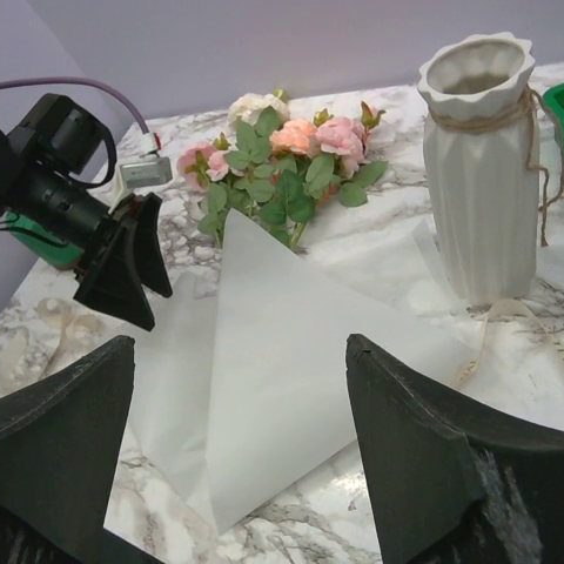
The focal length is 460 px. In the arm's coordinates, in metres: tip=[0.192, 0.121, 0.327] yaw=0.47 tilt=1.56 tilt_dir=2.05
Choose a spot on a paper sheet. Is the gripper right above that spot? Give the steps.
Paper sheet: at (242, 405)
Spot straight below the gripper: (409, 531)
Gap right in the picture ~ -0.128 m
Gap up in the picture ~ 0.114 m
Picture right, in the arm's axes = (cos(yaw), sin(yaw)) = (cos(0.47), sin(0.47)) = (0.892, 0.453)
Picture up, in the arm's axes = (-sin(yaw), cos(yaw)) = (-0.453, 0.892)
Move = gap right * picture right + gap up * picture up = -0.128 * (0.892, 0.453) + 0.114 * (-0.453, 0.892) = (-0.166, 0.044) m
Target = tip + move = (0.192, 0.121) + (-0.166, 0.044) = (0.026, 0.165) m
Length of the move = sqrt((-0.166)**2 + 0.044**2) = 0.172 m
Lined up (within 0.02 m)? 0.172 >= 0.02, so no
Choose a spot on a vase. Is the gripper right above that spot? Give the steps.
Vase: at (474, 81)
Spot straight below the gripper: (409, 531)
Gap right in the picture ~ 0.136 m
Gap up in the picture ~ 0.239 m
Picture right, in the arm's axes = (cos(yaw), sin(yaw)) = (cos(0.47), sin(0.47)) = (0.892, 0.453)
Picture up, in the arm's axes = (-sin(yaw), cos(yaw)) = (-0.453, 0.892)
Move = gap right * picture right + gap up * picture up = 0.136 * (0.892, 0.453) + 0.239 * (-0.453, 0.892) = (0.013, 0.275) m
Target = tip + move = (0.192, 0.121) + (0.013, 0.275) = (0.205, 0.396) m
Length of the move = sqrt(0.013**2 + 0.275**2) = 0.275 m
Lined up (within 0.02 m)? 0.275 >= 0.02, so no
